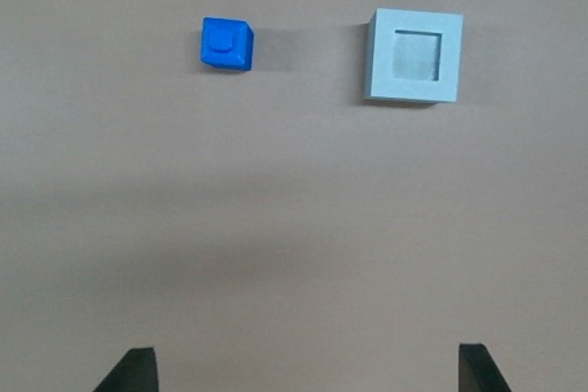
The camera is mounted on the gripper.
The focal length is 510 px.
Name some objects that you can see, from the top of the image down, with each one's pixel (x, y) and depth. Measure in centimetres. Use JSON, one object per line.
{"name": "blue cube", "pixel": [227, 44], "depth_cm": 51.3}
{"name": "light blue square block", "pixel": [413, 56], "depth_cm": 53.3}

